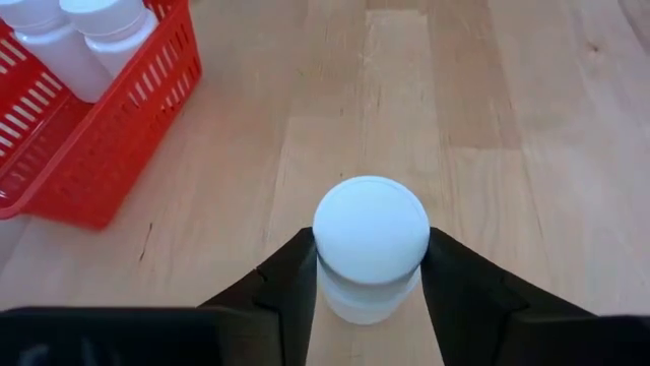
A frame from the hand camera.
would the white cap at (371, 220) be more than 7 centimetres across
No.
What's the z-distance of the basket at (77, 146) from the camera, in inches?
Approximately 5.8 inches.
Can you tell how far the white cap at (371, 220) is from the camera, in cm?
Approximately 10.6 centimetres.
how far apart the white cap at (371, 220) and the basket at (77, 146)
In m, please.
Approximately 0.138 metres.
